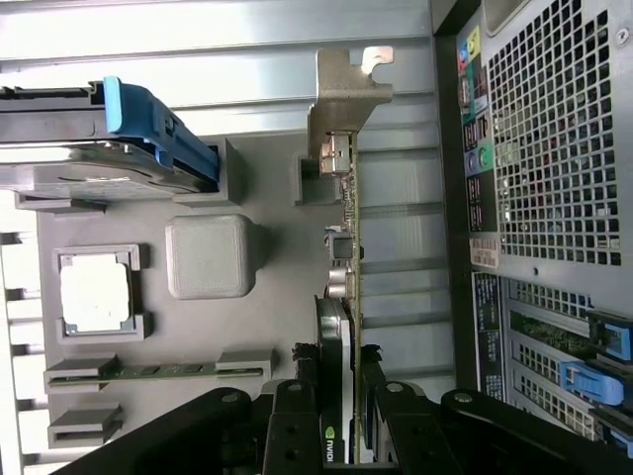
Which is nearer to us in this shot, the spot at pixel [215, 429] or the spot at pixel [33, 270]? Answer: It's the spot at pixel [215, 429].
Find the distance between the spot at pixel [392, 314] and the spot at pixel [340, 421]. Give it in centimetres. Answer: I get 15.2 cm.
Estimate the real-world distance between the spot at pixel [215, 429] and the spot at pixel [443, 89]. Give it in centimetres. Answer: 24.8 cm or so.
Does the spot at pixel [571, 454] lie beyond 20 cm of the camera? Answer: no
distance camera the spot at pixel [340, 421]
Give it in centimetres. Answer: It's about 13.7 cm away.
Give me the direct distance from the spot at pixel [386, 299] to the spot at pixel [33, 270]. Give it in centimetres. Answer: ~25.4 cm
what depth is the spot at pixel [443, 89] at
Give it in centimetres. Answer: It's about 25.9 cm away.
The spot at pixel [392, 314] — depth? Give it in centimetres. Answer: 28.1 cm from the camera.
